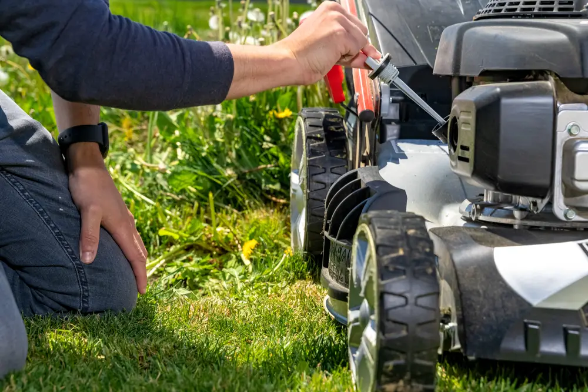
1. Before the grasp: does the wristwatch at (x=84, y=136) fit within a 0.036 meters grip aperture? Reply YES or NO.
NO
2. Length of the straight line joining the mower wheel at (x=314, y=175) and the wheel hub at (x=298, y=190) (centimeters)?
13.5 centimeters
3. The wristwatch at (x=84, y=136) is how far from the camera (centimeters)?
148.3 centimeters
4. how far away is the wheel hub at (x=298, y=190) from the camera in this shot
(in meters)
1.735 meters
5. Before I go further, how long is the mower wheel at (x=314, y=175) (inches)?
7.9 inches
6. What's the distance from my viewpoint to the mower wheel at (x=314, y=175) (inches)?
63.1 inches
